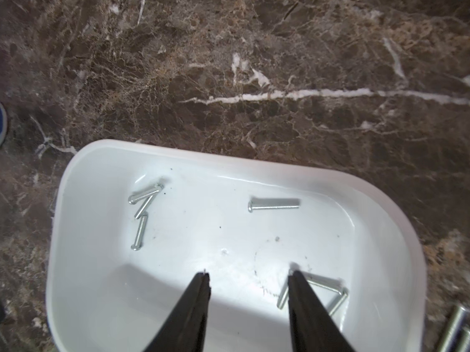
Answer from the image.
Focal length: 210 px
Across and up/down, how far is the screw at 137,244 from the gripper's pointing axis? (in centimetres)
11.0 centimetres to the left, 7.5 centimetres down
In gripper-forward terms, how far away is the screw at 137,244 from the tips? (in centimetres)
9.5 centimetres
